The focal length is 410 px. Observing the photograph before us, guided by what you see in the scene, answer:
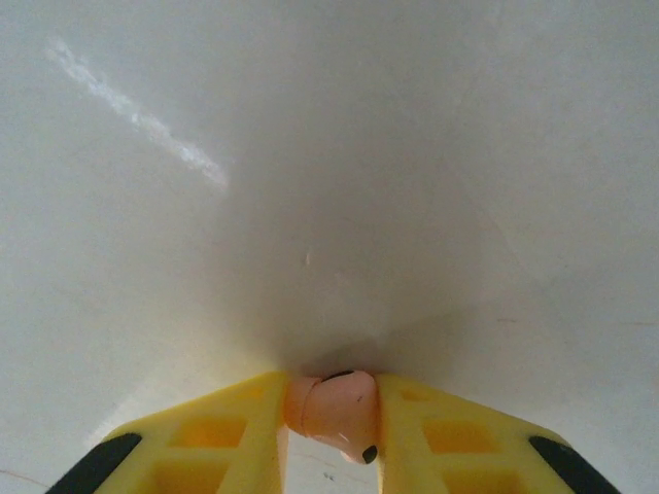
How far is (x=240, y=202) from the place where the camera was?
0.069m

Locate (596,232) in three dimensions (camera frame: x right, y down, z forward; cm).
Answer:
(4.6, -0.3, 6.8)

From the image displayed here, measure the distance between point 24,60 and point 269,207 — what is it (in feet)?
0.136

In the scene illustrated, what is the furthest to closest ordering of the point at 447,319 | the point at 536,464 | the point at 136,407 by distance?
the point at 136,407 → the point at 447,319 → the point at 536,464

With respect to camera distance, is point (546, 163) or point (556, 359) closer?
point (546, 163)

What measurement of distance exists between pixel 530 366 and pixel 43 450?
0.134 m

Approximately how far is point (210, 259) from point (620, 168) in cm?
7.0

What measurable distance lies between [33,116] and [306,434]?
0.248ft

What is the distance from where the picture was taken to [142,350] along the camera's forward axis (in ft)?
0.299

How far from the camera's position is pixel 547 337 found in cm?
8.1

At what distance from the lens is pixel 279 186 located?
0.067 meters

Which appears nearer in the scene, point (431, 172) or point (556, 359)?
point (431, 172)

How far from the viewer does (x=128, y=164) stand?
0.219 ft

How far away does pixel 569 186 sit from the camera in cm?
6.4

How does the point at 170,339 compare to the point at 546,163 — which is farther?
the point at 170,339

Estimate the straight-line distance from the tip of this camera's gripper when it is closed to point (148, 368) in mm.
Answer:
44

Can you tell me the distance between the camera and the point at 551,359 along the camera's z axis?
0.085 meters

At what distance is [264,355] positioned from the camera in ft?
0.293

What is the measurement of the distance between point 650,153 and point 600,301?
0.094 feet

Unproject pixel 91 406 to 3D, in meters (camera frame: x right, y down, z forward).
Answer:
(-0.061, 0.041, 0.104)

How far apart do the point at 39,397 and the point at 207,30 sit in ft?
0.334

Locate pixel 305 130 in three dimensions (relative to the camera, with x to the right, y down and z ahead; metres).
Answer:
(-0.003, -0.018, 0.062)

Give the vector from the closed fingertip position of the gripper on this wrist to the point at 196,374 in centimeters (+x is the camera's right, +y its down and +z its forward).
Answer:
(-3.2, -0.4, 0.0)

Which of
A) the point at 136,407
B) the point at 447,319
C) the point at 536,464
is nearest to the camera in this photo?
the point at 536,464

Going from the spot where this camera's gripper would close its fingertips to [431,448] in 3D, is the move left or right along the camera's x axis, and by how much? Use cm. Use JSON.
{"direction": "right", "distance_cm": 1.7}

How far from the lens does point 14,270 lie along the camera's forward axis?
0.264 ft
